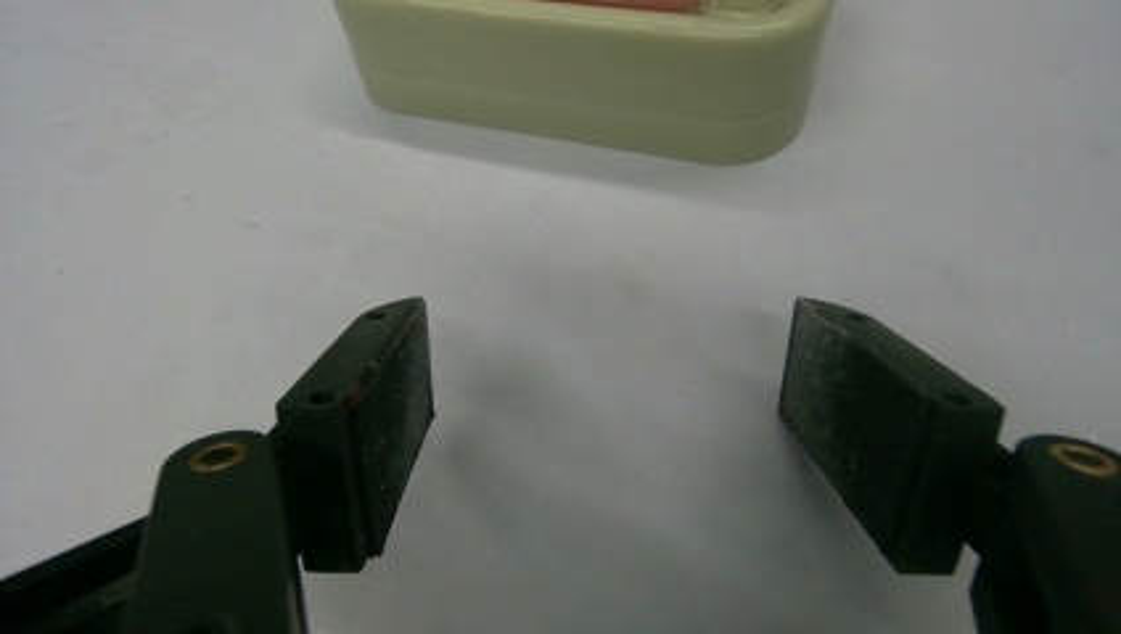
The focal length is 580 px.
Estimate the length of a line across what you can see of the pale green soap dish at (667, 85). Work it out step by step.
Real span ~ 11.2 cm
Edge pixels: (363, 81), (810, 81)
Span in pixels = 810 - 363 = 447 px
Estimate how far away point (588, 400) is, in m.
0.11
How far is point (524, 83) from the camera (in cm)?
13.6
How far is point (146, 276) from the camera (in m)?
0.14
